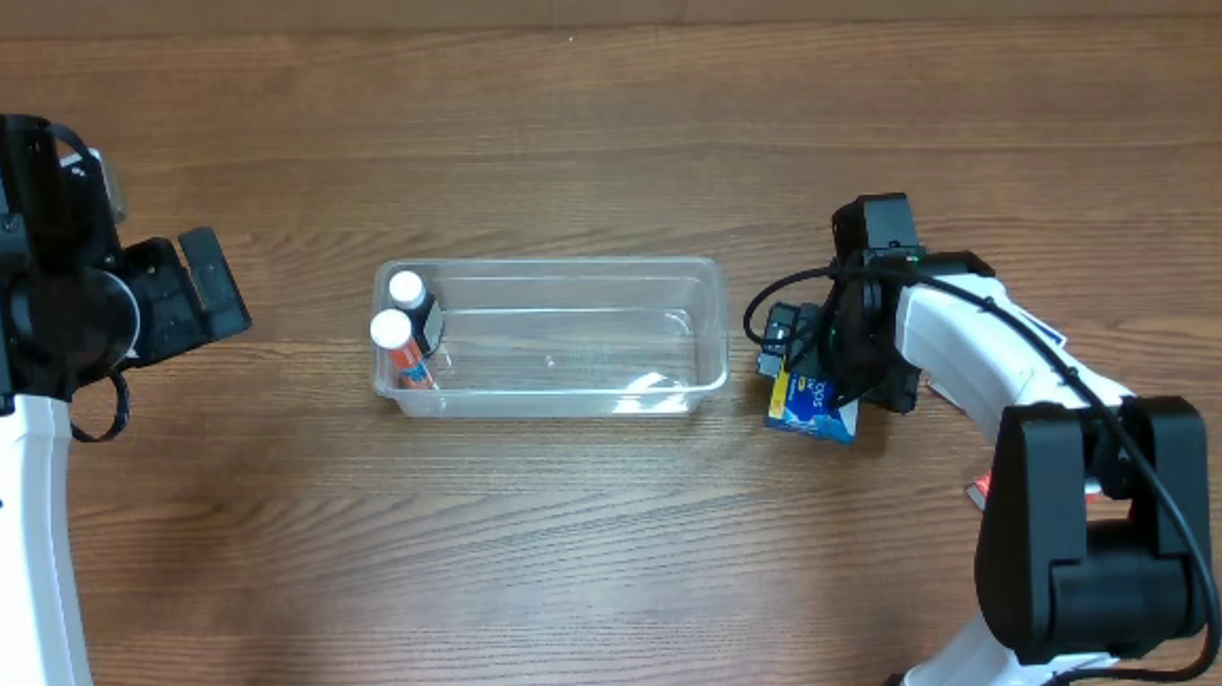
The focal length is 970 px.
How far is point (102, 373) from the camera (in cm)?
56.8
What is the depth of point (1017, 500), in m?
0.478
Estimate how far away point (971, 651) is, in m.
0.586
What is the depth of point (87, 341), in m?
0.449
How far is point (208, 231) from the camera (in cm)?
58.9
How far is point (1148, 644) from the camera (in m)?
0.489
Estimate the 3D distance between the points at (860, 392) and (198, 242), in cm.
55.7
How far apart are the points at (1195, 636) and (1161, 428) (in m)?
0.107
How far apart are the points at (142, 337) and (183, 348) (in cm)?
2.3
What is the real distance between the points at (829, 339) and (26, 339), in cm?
61.5
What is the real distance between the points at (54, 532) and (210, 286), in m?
0.212
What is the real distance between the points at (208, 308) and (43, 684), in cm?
26.2
